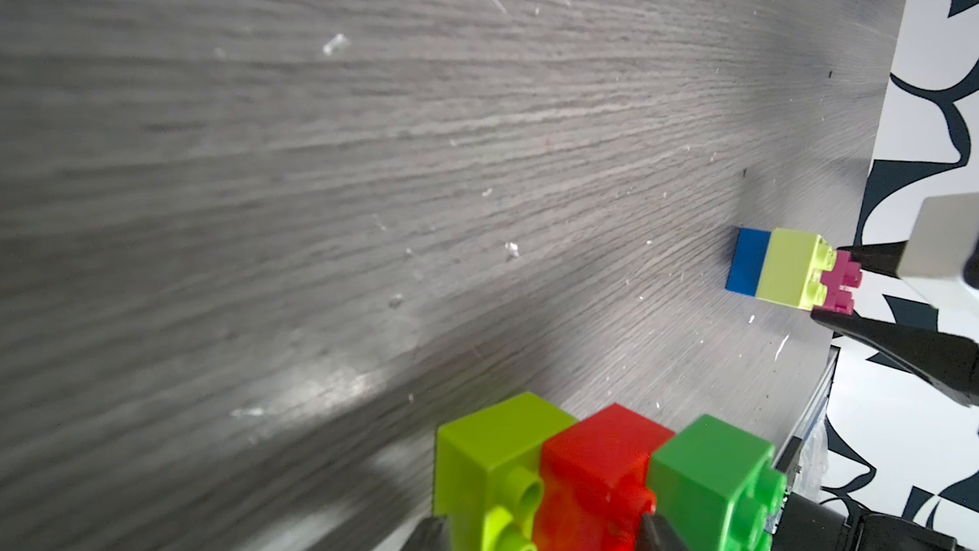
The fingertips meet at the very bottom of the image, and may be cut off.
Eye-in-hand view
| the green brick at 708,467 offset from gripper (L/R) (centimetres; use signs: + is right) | 4 |
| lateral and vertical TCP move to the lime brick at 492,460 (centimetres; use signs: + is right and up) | [-1, 2] |
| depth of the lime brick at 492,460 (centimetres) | 9 |
